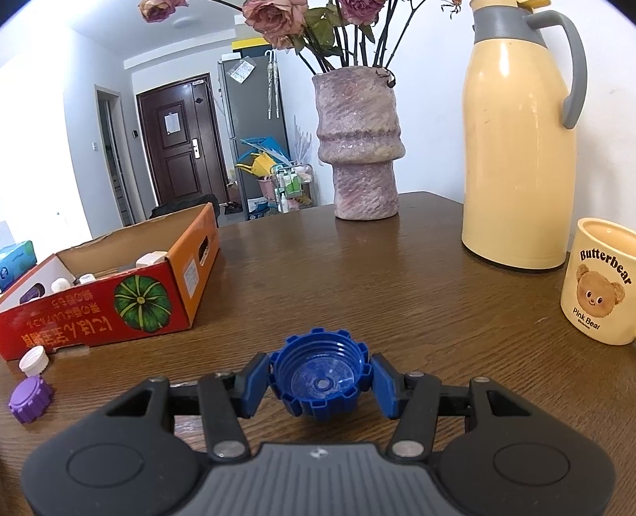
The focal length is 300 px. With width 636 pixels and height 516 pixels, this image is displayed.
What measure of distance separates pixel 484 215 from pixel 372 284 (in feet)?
0.480

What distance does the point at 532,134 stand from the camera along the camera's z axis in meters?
0.220

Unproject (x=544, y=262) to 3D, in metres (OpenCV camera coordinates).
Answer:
(0.242, -0.002, 0.260)

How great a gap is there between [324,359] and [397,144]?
378 millimetres

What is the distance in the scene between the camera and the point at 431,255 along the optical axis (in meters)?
0.331

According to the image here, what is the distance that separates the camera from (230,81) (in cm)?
246.6

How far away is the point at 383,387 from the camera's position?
0.103 meters

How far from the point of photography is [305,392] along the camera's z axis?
0.428 ft

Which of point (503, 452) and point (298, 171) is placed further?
point (298, 171)

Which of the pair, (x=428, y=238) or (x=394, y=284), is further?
(x=428, y=238)

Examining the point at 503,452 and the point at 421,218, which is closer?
the point at 503,452

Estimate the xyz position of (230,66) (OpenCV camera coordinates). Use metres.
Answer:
(-0.826, -1.849, 2.400)

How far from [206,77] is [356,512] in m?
4.878

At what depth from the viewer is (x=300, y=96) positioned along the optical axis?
193.4 cm

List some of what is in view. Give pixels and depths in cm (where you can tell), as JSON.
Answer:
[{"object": "mug", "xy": [605, 288]}, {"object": "blue cap", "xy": [321, 373], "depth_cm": 13.9}]

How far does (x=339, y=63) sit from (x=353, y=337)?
391 mm

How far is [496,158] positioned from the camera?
0.844 ft

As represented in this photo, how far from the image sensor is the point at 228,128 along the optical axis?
263.4 centimetres
